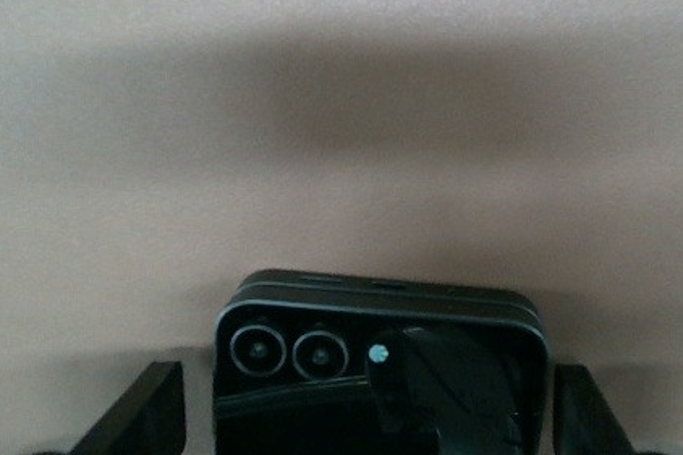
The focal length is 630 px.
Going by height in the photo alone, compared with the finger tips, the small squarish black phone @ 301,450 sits lower.
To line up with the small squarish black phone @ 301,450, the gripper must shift left.
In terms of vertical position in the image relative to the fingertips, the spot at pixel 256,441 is further down.
